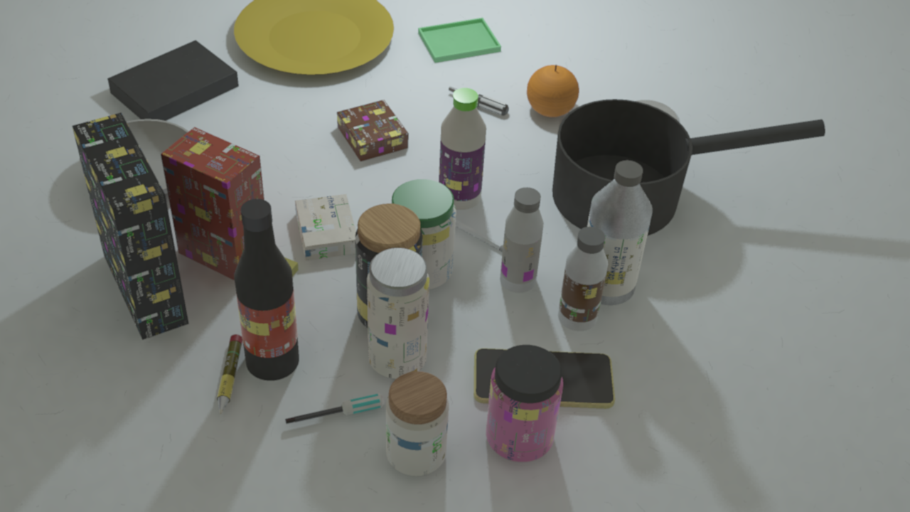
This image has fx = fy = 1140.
Looking through the camera, the pot seen at (645, 144) is about 5 ft away.
In camera coordinates, the bottle seen at (522, 242) has a depth of 4 ft.
Point (115, 263) is at a depth of 4 ft.
From the camera, the tray seen at (459, 40) is more distant than the box seen at (325, 227) by 1 ft.
Measured point to point, point (614, 259) and the box seen at (325, 227) are 1 ft apart.
The estimated depth of point (367, 343) from the camera is 4 ft.
